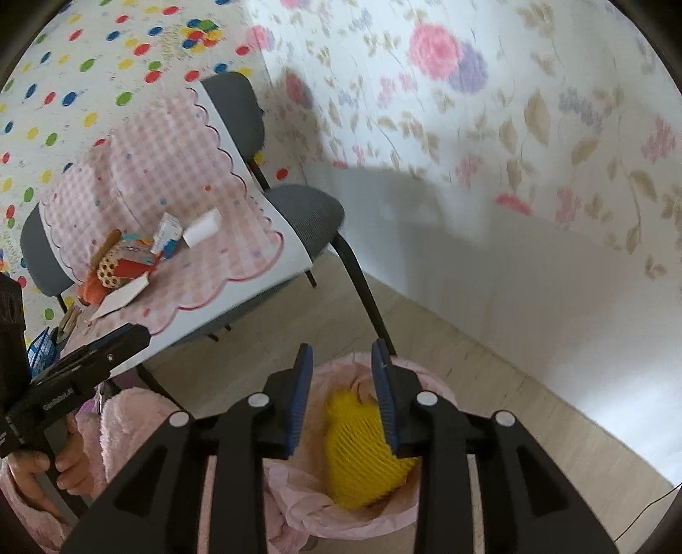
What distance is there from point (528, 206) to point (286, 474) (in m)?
0.54

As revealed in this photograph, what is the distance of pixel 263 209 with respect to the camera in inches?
17.21

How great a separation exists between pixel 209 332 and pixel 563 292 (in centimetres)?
56.5

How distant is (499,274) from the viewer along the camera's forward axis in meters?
0.46

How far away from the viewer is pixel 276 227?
35.1 cm

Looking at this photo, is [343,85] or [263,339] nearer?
[343,85]

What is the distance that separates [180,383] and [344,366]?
74.8cm

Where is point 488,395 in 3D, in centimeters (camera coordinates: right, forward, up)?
(36.5, 53.3, -26.5)

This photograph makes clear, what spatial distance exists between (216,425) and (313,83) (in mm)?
762

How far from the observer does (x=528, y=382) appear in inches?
20.09

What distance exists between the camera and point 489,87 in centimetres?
25.5

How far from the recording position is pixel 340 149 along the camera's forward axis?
649 millimetres

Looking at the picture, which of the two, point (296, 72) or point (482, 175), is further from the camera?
point (296, 72)

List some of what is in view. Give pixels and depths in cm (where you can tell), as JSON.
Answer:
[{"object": "fluffy pink sleeve", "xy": [123, 418]}, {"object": "grey chair", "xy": [298, 209], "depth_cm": 37.8}]

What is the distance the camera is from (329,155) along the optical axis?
0.71 m

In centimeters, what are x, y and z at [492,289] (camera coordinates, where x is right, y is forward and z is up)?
(33.1, 50.5, -0.5)

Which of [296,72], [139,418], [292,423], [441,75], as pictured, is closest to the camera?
[292,423]

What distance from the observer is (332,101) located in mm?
545
